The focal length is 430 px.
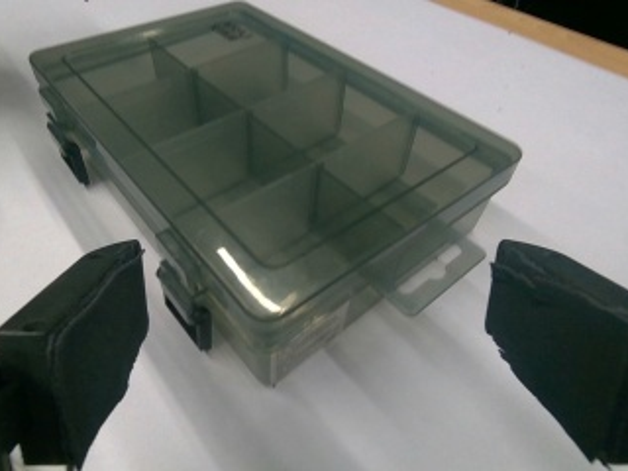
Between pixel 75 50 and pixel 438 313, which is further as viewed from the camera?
pixel 75 50

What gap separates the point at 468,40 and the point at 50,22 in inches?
13.58

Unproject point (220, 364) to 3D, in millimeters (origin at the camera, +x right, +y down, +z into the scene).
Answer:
(-35, 48, 157)

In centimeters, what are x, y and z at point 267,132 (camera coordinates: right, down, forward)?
(-2.1, -4.6, 18.8)

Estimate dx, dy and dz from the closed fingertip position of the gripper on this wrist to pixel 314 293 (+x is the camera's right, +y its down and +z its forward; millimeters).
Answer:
(1, 10, 11)

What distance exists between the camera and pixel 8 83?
10.80 inches

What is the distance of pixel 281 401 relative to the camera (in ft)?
0.494

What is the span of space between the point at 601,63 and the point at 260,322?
400 mm

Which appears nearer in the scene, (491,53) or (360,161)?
(360,161)

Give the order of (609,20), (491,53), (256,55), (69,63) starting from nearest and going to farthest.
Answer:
(69,63)
(256,55)
(491,53)
(609,20)

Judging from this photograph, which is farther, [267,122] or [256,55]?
[256,55]

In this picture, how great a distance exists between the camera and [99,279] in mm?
70

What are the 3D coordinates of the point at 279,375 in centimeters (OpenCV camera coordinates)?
(-1.3, 5.0, 15.2)

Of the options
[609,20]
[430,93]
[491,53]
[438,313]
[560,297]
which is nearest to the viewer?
[560,297]

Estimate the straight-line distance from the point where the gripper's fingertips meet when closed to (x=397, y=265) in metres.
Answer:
0.048

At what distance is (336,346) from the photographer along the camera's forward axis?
0.167 m

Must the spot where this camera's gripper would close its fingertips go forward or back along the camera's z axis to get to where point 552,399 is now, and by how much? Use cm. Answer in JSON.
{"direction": "back", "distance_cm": 3.4}

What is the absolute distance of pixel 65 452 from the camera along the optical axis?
0.060 meters

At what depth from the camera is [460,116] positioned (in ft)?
0.642

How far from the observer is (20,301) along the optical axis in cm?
16.6

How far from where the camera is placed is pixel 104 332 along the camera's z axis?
0.069 metres

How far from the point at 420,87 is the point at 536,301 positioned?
249 millimetres

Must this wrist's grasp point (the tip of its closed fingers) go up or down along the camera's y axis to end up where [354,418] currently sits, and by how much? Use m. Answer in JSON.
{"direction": "down", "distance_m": 0.057}

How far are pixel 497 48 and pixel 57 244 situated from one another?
340mm

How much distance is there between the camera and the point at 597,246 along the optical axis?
0.212m

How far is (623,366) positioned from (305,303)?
7.3 centimetres

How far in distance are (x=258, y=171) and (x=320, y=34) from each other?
0.624ft
